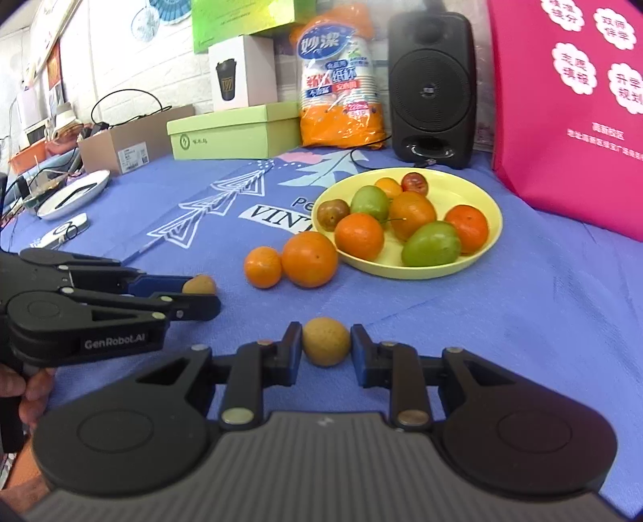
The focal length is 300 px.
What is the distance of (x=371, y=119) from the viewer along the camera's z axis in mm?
444

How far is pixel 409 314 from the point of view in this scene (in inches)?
7.47

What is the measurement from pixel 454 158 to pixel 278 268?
0.30 metres

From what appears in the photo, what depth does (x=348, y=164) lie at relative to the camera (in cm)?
42.0

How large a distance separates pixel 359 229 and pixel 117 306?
0.568 ft

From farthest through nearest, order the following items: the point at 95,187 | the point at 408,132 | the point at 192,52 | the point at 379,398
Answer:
1. the point at 192,52
2. the point at 95,187
3. the point at 408,132
4. the point at 379,398

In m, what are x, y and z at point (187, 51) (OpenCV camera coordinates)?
(-0.365, -0.552, 0.597)

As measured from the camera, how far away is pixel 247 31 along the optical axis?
425 mm

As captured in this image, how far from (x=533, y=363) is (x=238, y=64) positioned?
59.9 centimetres

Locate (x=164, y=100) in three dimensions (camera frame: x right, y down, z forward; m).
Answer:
(-0.480, -0.475, 0.719)

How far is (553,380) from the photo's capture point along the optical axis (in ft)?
0.42

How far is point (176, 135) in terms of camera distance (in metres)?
0.55

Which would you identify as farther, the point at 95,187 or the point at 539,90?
the point at 95,187

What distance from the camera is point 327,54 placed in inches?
16.44

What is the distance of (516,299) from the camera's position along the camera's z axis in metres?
0.18

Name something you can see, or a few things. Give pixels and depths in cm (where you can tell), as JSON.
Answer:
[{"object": "yellow plate", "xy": [476, 191], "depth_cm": 28.6}, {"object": "small brown longan", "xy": [199, 284], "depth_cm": 20.0}, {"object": "white dish", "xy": [74, 192]}]

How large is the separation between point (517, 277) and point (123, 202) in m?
0.55

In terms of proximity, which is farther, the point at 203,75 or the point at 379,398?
the point at 203,75
